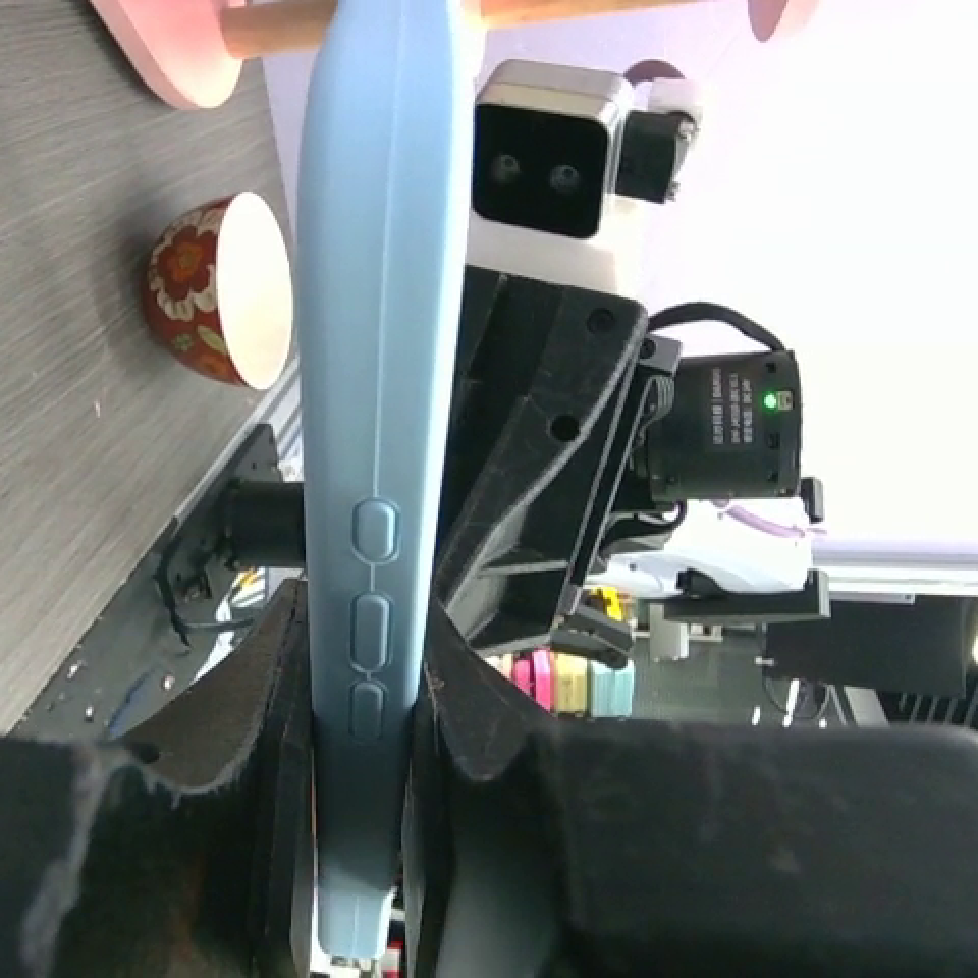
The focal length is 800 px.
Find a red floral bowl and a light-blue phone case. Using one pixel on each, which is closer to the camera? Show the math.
Red floral bowl: pixel (219, 286), depth ~ 43.1 cm
Light-blue phone case: pixel (361, 245), depth ~ 6.2 cm
Compare the depths: 6.2 < 43.1
Closer: light-blue phone case
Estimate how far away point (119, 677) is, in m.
0.455
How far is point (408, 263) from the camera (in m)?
0.063
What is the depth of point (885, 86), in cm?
56.8
